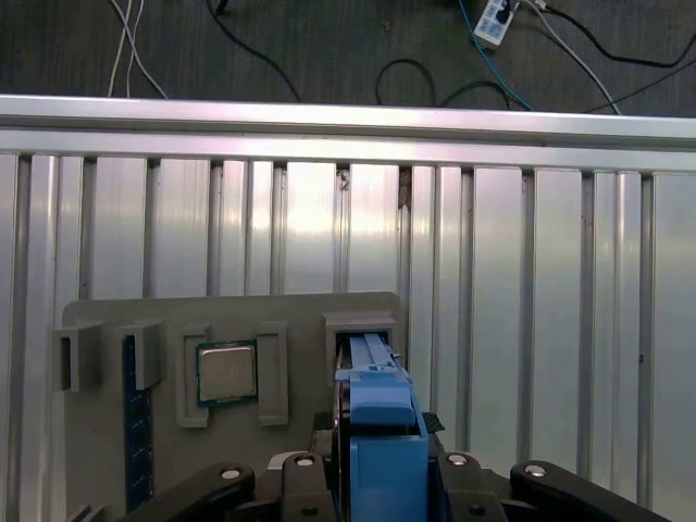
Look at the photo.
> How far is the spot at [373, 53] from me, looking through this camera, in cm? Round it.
113 centimetres
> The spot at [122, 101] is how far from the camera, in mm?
270 millimetres
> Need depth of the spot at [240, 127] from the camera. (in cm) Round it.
28 centimetres
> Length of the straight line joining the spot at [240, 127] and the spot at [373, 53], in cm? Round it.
98 centimetres
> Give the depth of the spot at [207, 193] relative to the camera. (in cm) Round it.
27 centimetres
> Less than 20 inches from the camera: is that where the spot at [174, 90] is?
No
